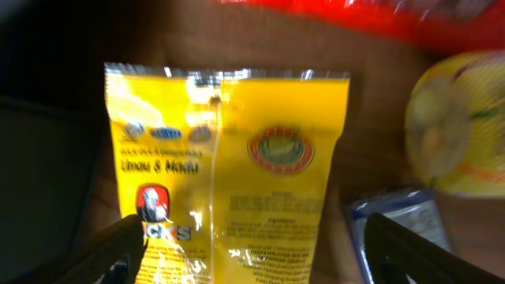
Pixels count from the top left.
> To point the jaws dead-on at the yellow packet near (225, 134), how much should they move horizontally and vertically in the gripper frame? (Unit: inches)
0.5 to the left / 1.0 up
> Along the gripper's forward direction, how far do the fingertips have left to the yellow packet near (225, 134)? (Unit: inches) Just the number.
1.4
